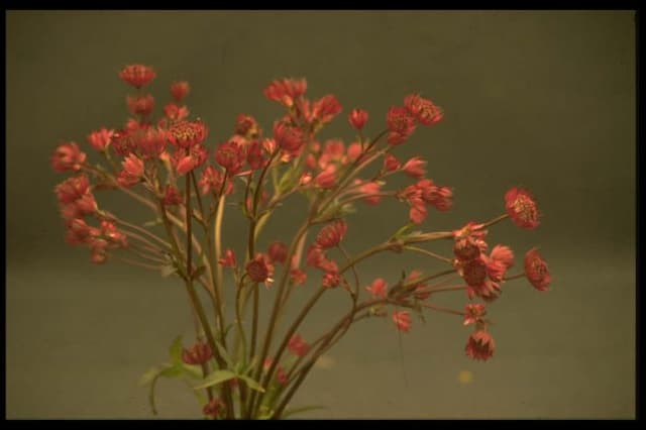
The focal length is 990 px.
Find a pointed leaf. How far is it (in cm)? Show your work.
Position in the image: (215, 379)
Opposite edges: (193, 388), (233, 372)
Span in pixels = √((233 - 193)² + (388 - 372)²) = 43 px
Real span ≈ 2.7 cm
Distance = focal length × real span / span in pixels = 990 × 2.7 / 43 = 62.2 cm
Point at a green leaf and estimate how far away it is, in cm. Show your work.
Position in the image: (302, 410)
Opposite edges: (283, 414), (328, 408)
Span in pixels = √((328 - 283)² + (414 - 408)²) = 45 px
Real span ≈ 3.3 cm
Distance = focal length × real span / span in pixels = 990 × 3.3 / 45 = 72.6 cm
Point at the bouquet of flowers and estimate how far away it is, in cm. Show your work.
Position in the image: (285, 262)
Opposite edges: (55, 190), (547, 279)
Span in pixels = √((547 - 55)² + (279 - 190)²) = 500 px
Real span ≈ 32.6 cm
Distance = focal length × real span / span in pixels = 990 × 32.6 / 500 = 64.5 cm
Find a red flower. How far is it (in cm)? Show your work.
Position in the image: (537, 271)
Opposite edges: (530, 249), (544, 290)
Span in pixels = √((544 - 530)² + (290 - 249)²) = 43 px
Real span ≈ 2.5 cm
Distance = focal length × real span / span in pixels = 990 × 2.5 / 43 = 57.6 cm
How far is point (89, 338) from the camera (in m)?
0.95
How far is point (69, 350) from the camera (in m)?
0.93
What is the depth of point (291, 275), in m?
0.68
